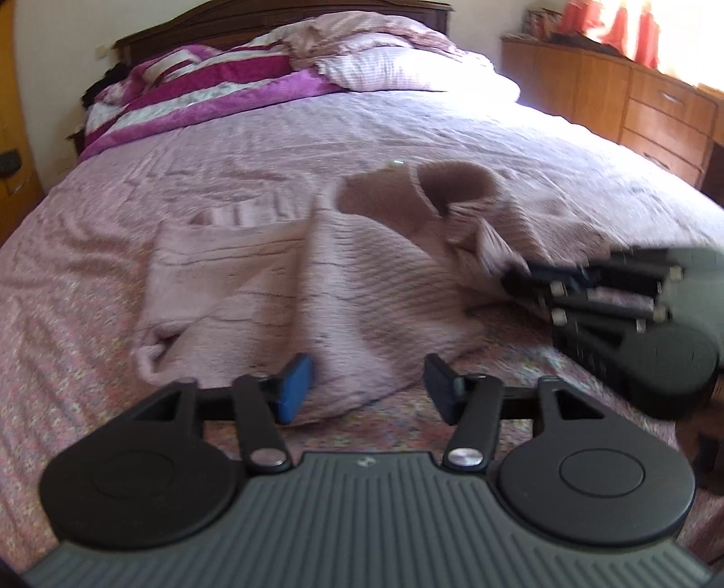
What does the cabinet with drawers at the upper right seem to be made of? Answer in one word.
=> Wood
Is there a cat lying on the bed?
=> No, there is no cat on the bed.
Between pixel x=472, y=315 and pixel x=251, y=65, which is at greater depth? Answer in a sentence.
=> Pixel x=251, y=65 is further away.
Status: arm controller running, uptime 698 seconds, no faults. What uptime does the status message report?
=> 698 seconds
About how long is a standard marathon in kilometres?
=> About 42 kilometres
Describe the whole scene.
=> A crumpled piece of dusty pink cloth lies on a bed with a patterned cover, and a black gripper at the right is by the cloth. Black gripper parts also fill the bottom of the view. Behind are striped and rumpled bedding, a dark headboard and a cabinet with drawers.
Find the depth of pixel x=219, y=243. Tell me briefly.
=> Around 28.1 cm.
